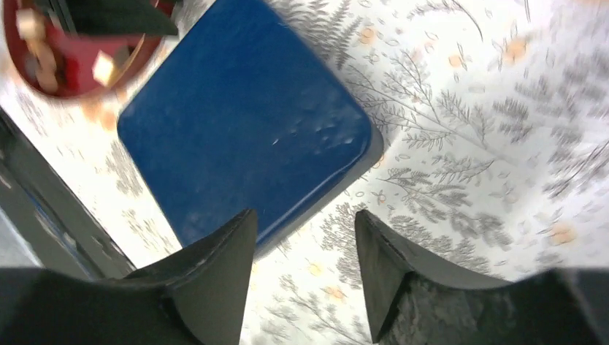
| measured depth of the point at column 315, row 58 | 231 millimeters |
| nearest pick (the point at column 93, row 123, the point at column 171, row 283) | The point at column 171, row 283 |
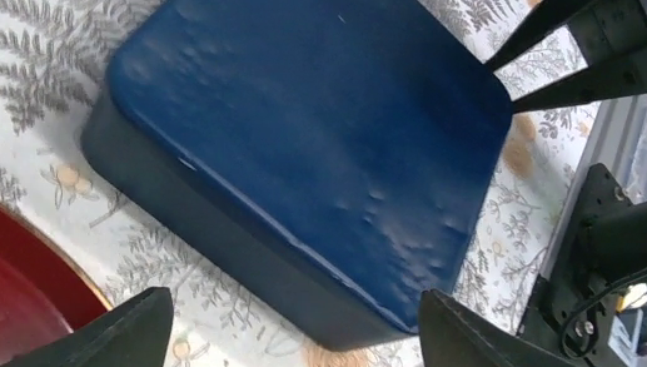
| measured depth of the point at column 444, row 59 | 321 millimeters |
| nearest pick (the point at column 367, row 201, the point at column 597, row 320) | The point at column 367, row 201 |
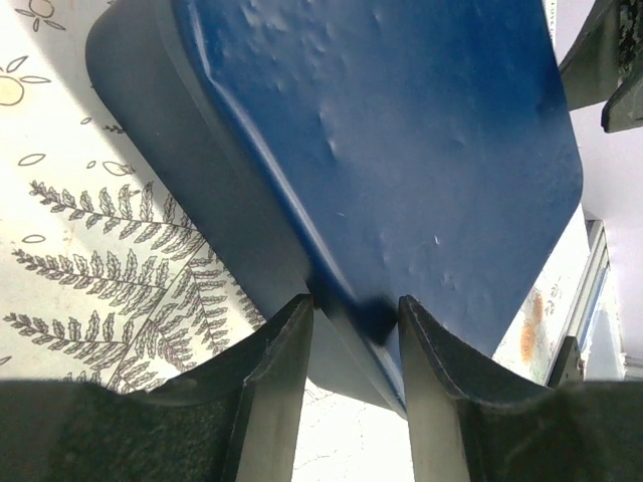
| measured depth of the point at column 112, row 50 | 126 millimeters |
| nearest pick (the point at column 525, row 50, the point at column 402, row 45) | The point at column 402, row 45 |
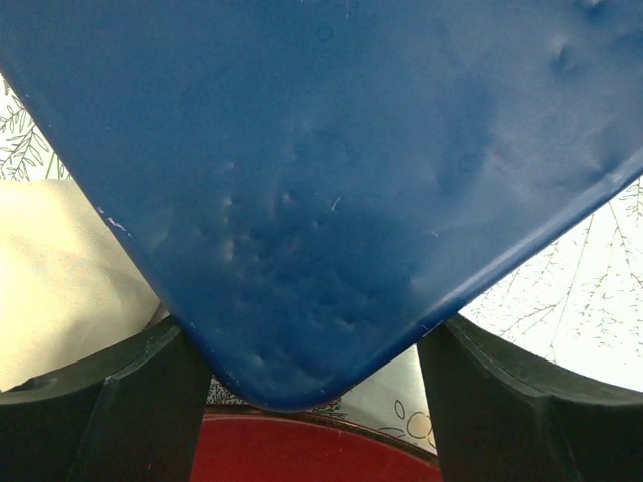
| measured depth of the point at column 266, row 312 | 98 millimeters |
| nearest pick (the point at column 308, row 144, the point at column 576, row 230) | The point at column 308, row 144 |
